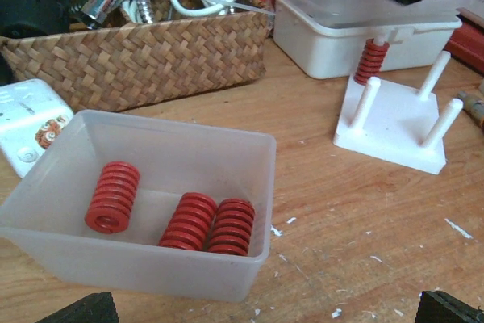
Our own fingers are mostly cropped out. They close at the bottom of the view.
[request] What is the remaining forward travel for the fingers to reach the woven basket located at (144, 56), in cm? Digits only.
[reply] 26.5
[request] Tell me if the woven basket located at (144, 56) is further right than the fingers.
[reply] no
[request] Tell me whether the woven basket located at (144, 56) is above or below the gripper axis in the wrist view, and how far. Give it in cm.
[reply] up: 6.4
